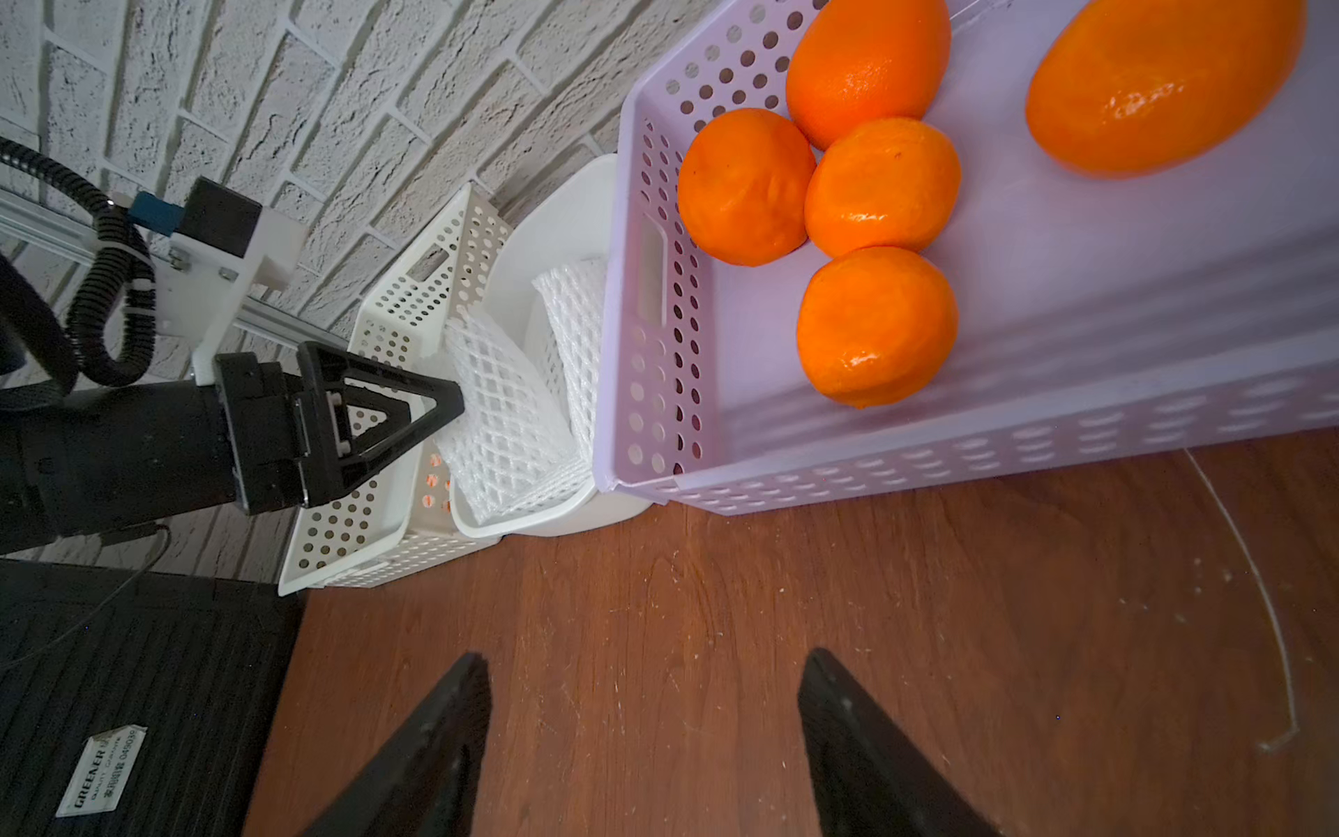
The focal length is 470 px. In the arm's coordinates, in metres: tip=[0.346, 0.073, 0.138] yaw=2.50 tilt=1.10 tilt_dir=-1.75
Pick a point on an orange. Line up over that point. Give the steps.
Orange: pixel (876, 333)
Where the gripper would land: (865, 672)
Error right in the image ~ 0.038 m
Error up in the image ~ 0.107 m
Image right, in the arm's axes = (cos(yaw), sin(yaw)) = (cos(2.50), sin(2.50)) = (-0.801, 0.598)
Image up, in the arm's axes = (-sin(yaw), cos(yaw)) = (-0.598, -0.801)
Move = error right * image right + error up * image up = 0.038 * (-0.801, 0.598) + 0.107 * (-0.598, -0.801) = (-0.094, -0.063) m
Target = tip + move = (0.346, 0.073) + (-0.094, -0.063) = (0.252, 0.010) m
Distance to move = sqrt((-0.094)**2 + (-0.063)**2) = 0.113 m
Lined up before moving (within 0.02 m)? 0.113 >= 0.02, so no
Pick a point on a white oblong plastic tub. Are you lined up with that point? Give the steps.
White oblong plastic tub: pixel (565, 231)
Where the gripper would land: (865, 672)
Error right in the image ~ -0.164 m
Error up in the image ~ 0.290 m
Image right, in the arm's axes = (cos(yaw), sin(yaw)) = (cos(2.50), sin(2.50)) = (-0.801, 0.598)
Image up, in the arm's axes = (-sin(yaw), cos(yaw)) = (-0.598, -0.801)
Move = error right * image right + error up * image up = -0.164 * (-0.801, 0.598) + 0.290 * (-0.598, -0.801) = (-0.042, -0.330) m
Target = tip + move = (0.346, 0.073) + (-0.042, -0.330) = (0.304, -0.257) m
Distance to move = sqrt((-0.042)**2 + (-0.330)**2) = 0.333 m
Lined up (within 0.02 m)? 0.333 >= 0.02, so no
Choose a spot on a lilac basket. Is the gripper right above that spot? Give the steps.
Lilac basket: pixel (1151, 294)
Where the gripper would land: (865, 672)
Error right in the image ~ 0.117 m
Error up in the image ~ 0.110 m
Image right, in the arm's axes = (cos(yaw), sin(yaw)) = (cos(2.50), sin(2.50)) = (-0.801, 0.598)
Image up, in the arm's axes = (-sin(yaw), cos(yaw)) = (-0.598, -0.801)
Move = error right * image right + error up * image up = 0.117 * (-0.801, 0.598) + 0.110 * (-0.598, -0.801) = (-0.159, -0.018) m
Target = tip + move = (0.346, 0.073) + (-0.159, -0.018) = (0.187, 0.055) m
Distance to move = sqrt((-0.159)**2 + (-0.018)**2) = 0.160 m
Lined up (within 0.02 m)? 0.160 >= 0.02, so no
